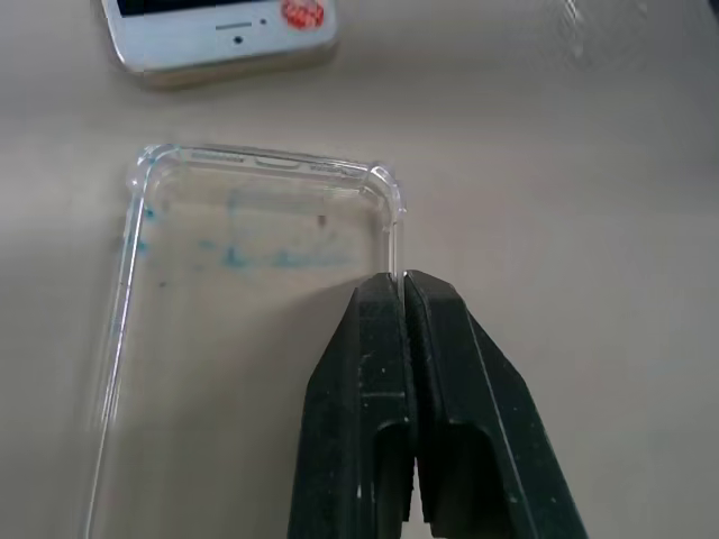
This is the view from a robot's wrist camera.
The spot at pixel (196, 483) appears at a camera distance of 8.2 centimetres.
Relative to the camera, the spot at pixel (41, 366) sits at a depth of 8.3 centimetres.
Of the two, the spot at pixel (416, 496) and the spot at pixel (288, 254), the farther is the spot at pixel (288, 254).
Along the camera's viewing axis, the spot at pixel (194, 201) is 10.1 centimetres out.
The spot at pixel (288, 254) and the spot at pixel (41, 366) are 5.3 centimetres apart.
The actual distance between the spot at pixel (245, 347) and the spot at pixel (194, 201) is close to 3.5 centimetres.
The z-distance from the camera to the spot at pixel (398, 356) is 6.6 centimetres.
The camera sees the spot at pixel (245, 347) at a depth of 9.4 centimetres.
